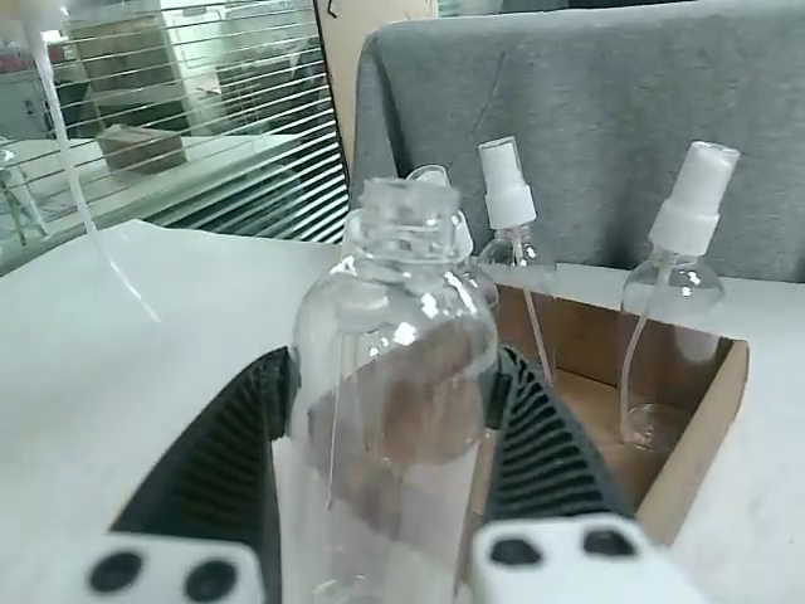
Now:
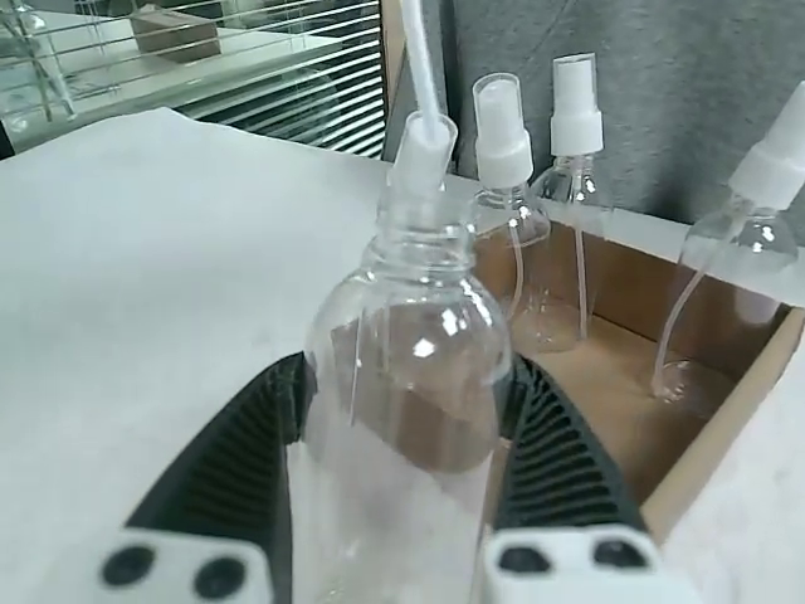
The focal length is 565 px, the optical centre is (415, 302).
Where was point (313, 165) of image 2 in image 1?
[283, 256]
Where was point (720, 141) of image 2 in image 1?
[651, 193]
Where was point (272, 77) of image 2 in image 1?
[237, 178]
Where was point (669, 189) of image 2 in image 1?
[617, 240]
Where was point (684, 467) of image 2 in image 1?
[651, 508]
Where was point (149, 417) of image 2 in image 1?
hidden
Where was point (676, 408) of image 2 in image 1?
[648, 452]
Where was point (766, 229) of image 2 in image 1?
[692, 274]
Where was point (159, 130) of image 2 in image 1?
[131, 240]
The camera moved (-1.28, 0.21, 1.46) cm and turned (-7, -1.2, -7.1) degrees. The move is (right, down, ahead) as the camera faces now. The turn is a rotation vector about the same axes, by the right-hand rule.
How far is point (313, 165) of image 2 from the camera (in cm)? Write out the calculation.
Match in image 1: (283, 256)
Lens distortion: small
Without the rotation = (283, 256) rotated by (7, 1.2, 7.1) degrees = (304, 170)
Disparity in x = 304 - 313 = -9 px, too small to triangulate
Estimated depth ≈ 58.4 cm
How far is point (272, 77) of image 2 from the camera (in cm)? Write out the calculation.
Match in image 1: (237, 178)
Lens distortion: small
Without the rotation = (237, 178) rotated by (7, 1.2, 7.1) degrees = (265, 83)
Disparity in x = 265 - 272 = -7 px, too small to triangulate
Estimated depth ≈ 84.6 cm
